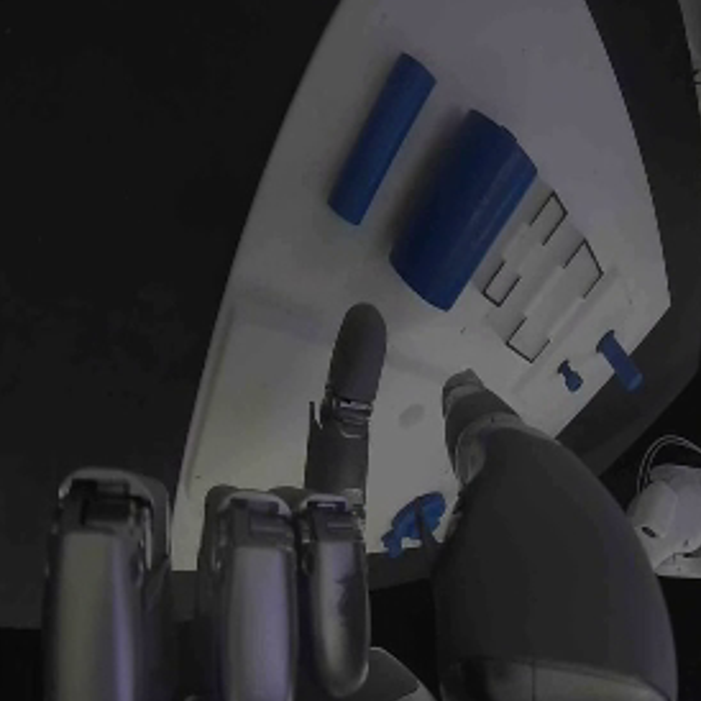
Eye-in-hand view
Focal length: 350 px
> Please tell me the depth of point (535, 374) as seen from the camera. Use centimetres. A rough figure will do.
About 25 cm.
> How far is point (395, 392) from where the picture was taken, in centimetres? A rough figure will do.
About 20 cm.
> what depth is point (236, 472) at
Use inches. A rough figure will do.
About 7 in.
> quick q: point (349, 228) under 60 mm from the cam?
No.
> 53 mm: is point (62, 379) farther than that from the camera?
Yes.
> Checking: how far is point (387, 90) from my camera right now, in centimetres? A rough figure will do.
About 11 cm.
